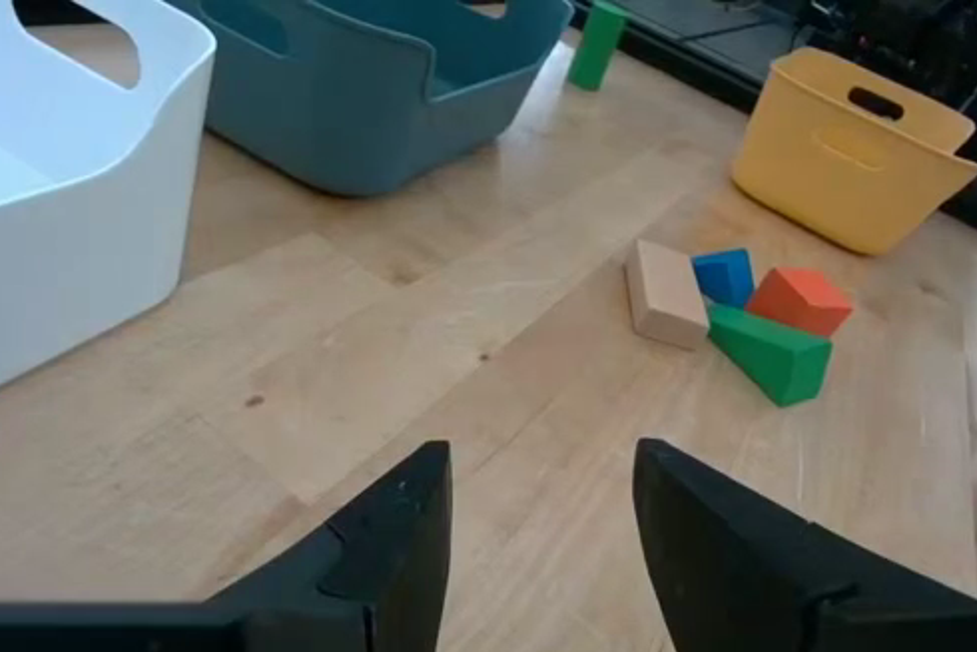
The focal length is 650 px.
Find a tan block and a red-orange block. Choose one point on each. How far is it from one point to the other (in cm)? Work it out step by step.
Tan block: at (668, 312), depth ~ 27.3 cm
Red-orange block: at (798, 298), depth ~ 29.0 cm
Gap in the image plane ~ 6.5 cm
Depth gap = 29.0 - 27.3 = 1.7 cm
Straight-line distance = sqrt(gap in the image plane**2 + depth gap**2) = sqrt(6.5**2 + 1.7**2) = 6.7 cm
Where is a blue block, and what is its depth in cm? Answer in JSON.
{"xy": [722, 270], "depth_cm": 31.7}
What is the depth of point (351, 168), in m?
0.271
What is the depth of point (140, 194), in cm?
17.1
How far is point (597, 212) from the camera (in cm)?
35.6
